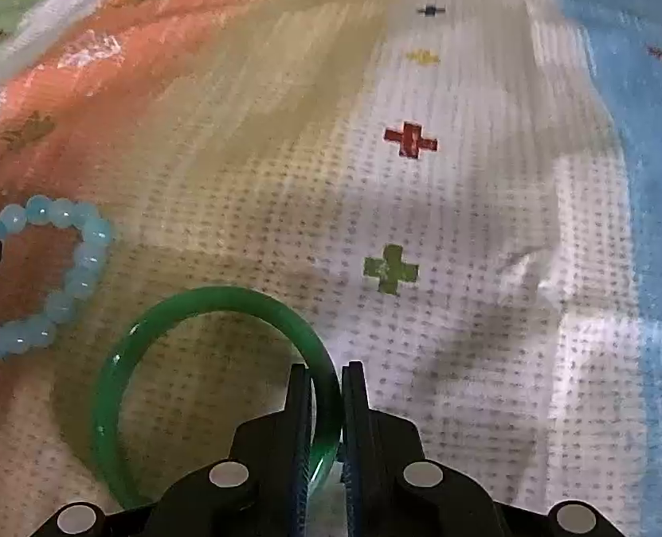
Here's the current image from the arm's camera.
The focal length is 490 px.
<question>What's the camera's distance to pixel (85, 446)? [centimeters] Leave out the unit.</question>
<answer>12.5</answer>
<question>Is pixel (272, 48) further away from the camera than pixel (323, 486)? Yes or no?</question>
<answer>Yes</answer>
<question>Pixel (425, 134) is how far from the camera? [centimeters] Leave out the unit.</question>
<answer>17.9</answer>
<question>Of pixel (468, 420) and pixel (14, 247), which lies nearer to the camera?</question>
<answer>pixel (468, 420)</answer>
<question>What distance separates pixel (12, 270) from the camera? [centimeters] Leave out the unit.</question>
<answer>16.1</answer>
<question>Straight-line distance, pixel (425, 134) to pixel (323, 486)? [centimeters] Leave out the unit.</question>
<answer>12.9</answer>
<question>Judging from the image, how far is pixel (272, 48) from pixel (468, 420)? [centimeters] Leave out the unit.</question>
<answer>19.1</answer>
